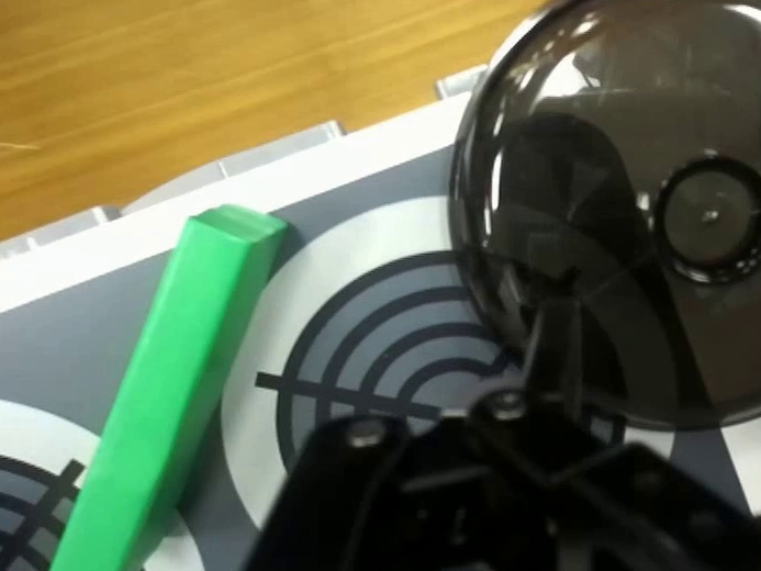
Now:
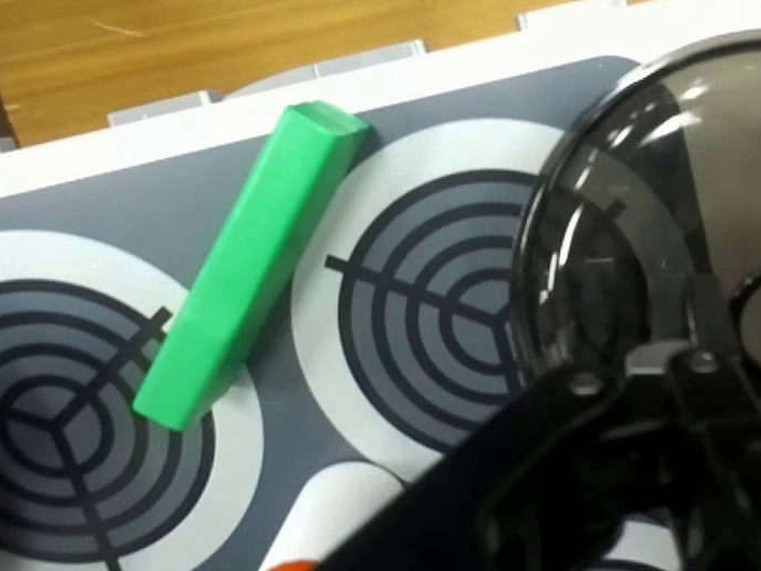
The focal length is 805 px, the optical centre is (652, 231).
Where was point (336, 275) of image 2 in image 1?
[270, 393]
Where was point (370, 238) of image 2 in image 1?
[303, 347]
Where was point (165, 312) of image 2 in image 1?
[75, 465]
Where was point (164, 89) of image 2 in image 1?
[65, 201]
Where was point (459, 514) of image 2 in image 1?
on the gripper
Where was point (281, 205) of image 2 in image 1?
[196, 329]
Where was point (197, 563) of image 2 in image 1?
out of view
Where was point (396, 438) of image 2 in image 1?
hidden
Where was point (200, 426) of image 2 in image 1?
out of view
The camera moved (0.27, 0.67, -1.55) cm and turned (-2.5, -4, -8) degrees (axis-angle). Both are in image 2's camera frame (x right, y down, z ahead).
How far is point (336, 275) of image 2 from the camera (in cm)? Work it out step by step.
Same point in image 1: (270, 393)
Lens distortion: small
Without the rotation = (270, 393) rotated by (2.5, 4, 8) degrees = (323, 304)
Parallax in y = 304 − 275 = 29 px
Pixels from centre = 304 − 231 = 73 px
Depth = (focal length × move down − pixels from centre × move ahead) / parallax = (805 × 0.67 − 73 × (-1.55)) / 29 = (539.35 − (-113.15)) / 29 = 652.5 / 29 = 22.5 cm
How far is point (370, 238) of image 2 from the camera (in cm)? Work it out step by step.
Same point in image 1: (303, 347)
Lens distortion: small
Without the rotation = (303, 347) rotated by (2.5, 4, 8) degrees = (359, 265)
Parallax in y = 265 − 238 = 27 px
Pixels from centre = 265 − 231 = 34 px
Depth = (focal length × move down − pixels from centre × move ahead) / parallax = (805 × 0.67 − 34 × (-1.55)) / 27 = (539.35 − (-52.7)) / 27 = 592.05 / 27 = 21.9 cm
